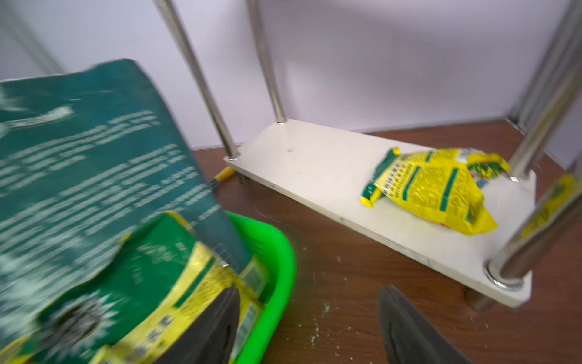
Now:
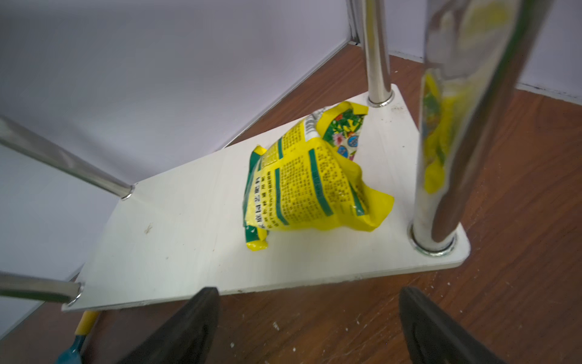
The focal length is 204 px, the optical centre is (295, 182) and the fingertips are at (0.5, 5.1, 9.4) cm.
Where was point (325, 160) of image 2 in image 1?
[463, 179]
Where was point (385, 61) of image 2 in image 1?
[537, 153]
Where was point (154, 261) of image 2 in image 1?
[288, 169]
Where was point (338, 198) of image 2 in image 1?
[458, 204]
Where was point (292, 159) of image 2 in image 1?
[436, 166]
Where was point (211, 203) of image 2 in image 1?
[339, 161]
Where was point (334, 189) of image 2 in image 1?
[459, 197]
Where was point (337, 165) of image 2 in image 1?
[468, 187]
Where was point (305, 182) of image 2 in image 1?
[439, 183]
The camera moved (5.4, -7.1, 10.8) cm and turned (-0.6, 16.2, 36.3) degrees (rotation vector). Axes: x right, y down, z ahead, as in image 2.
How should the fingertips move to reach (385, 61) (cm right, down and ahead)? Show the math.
Match in image 1: (537, 153)
Lens distortion: small
Without the rotation = (537, 153) rotated by (0.6, -16.2, -36.3) degrees = (387, 63)
Shift in x = 387 - 385 = 2 px, too small to triangulate
Depth by eye: about 20.6 cm
Right of the camera: about 9.0 cm
Down from the camera: about -11.4 cm
Offset = (right, down, depth) - fingertips = (9.0, -11.4, 20.6) - (0.5, 5.1, 9.4) = (8.5, -16.5, 11.2) cm
Between the fingers? no
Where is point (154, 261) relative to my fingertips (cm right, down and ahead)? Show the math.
Match in image 1: (288, 169)
Lens distortion: small
Without the rotation = (288, 169) rotated by (0.6, -16.2, -36.3) degrees = (224, 192)
Shift in x = 224 - 154 = 70 px
Pixels from centre = 224 - 295 = -71 px
Depth = (focal length * move right - pixels from centre * move ahead) / shift = (204 * 5.4 - (-71) * 10.8) / 70 = (1101.6 - (-766.8)) / 70 = 1868.4 / 70 = 26.7 cm
Right of the camera: about -18.6 cm
Down from the camera: about 9.7 cm
Offset = (right, down, depth) - fingertips = (-18.6, 9.7, 26.7) - (0.5, 5.1, 9.4) = (-19.1, 4.6, 17.3) cm
Between the fingers? no
